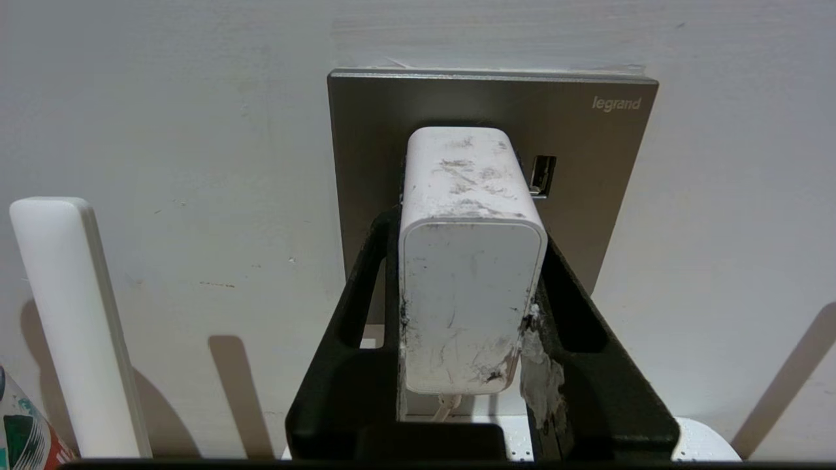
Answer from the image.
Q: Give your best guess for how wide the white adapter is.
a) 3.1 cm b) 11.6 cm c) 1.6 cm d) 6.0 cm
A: a) 3.1 cm
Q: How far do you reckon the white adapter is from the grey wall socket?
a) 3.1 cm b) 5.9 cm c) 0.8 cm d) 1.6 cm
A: b) 5.9 cm
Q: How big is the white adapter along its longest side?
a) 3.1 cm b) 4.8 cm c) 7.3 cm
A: c) 7.3 cm
